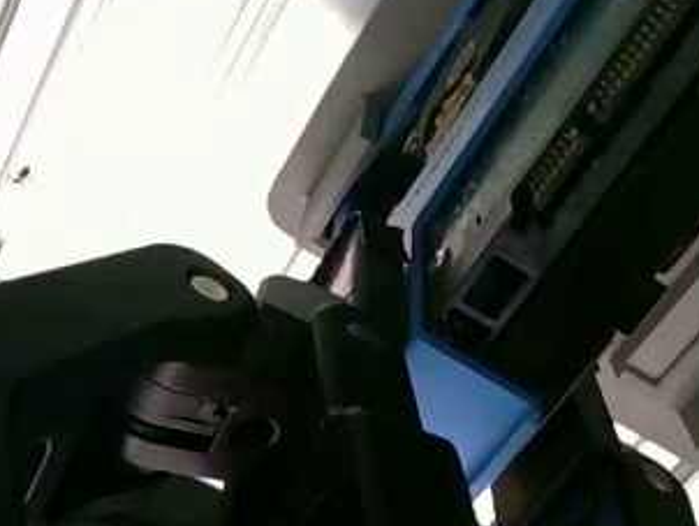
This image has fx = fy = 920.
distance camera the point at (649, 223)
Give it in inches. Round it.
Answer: 5 inches
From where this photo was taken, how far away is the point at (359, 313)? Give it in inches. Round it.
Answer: 5 inches
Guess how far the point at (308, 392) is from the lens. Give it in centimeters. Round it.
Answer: 11 centimeters
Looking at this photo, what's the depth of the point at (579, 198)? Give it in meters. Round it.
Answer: 0.12 meters
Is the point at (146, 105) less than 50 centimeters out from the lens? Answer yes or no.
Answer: yes
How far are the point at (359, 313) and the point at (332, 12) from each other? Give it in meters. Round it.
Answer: 0.16 meters
